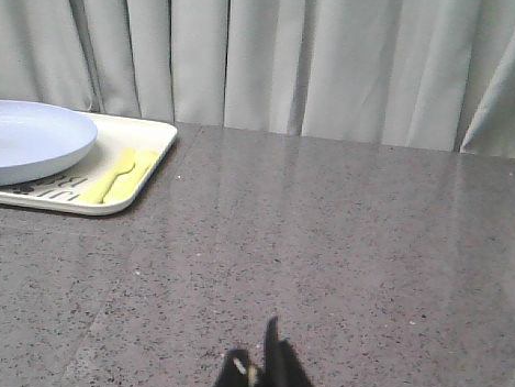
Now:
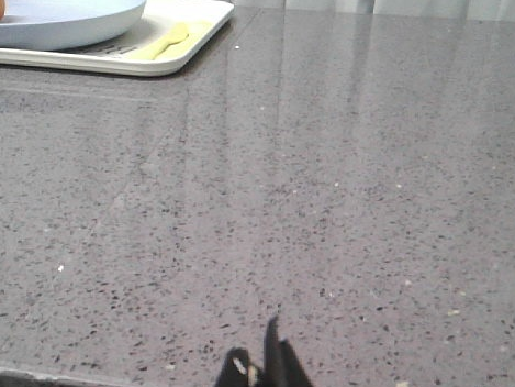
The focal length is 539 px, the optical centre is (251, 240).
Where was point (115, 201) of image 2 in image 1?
[67, 370]
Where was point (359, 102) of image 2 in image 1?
[282, 247]
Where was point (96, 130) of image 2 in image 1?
[49, 283]
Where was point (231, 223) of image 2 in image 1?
out of view
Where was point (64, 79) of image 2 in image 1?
[19, 218]
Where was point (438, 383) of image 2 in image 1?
out of view
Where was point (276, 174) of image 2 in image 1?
[207, 334]
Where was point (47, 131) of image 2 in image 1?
[5, 285]
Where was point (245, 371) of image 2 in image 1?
on the gripper
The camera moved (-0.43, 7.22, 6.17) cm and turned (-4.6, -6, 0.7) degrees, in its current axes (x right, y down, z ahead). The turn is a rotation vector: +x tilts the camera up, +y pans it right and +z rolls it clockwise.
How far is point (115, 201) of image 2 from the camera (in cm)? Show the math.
Match in image 1: (67, 370)
Lens distortion: small
Corrected for the turn = (67, 370) rotated by (4.6, 6, -0.7) degrees = (132, 324)
Disparity in y = 324 - 201 = 123 px
Pixels from centre = 324 - 240 = 84 px
Depth = (focal length * move down - pixels from centre * move ahead) / disparity = (539 * 7.22 - 84 * 6.17) / 123 = (3891.58 - 518.28) / 123 = 3373.3 / 123 = 27.4 cm
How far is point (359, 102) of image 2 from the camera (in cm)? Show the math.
Match in image 1: (282, 247)
Lens distortion: small
Corrected for the turn = (282, 247) rotated by (4.6, 6, -0.7) degrees = (339, 203)
Disparity in y = 203 - 102 = 101 px
Pixels from centre = 203 - 240 = -37 px
Depth = (focal length * move down - pixels from centre * move ahead) / disparity = (539 * 7.22 - (-37) * 6.17) / 101 = (3891.58 - (-228.29)) / 101 = 4119.87 / 101 = 40.8 cm
